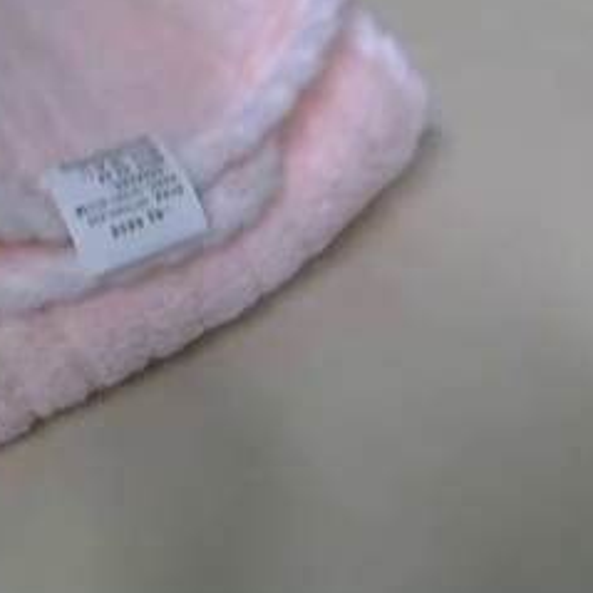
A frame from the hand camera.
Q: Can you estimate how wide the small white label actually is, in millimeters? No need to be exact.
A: Somewhere near 25 mm.
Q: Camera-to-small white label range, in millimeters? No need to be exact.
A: It's roughly 179 mm from the lens.
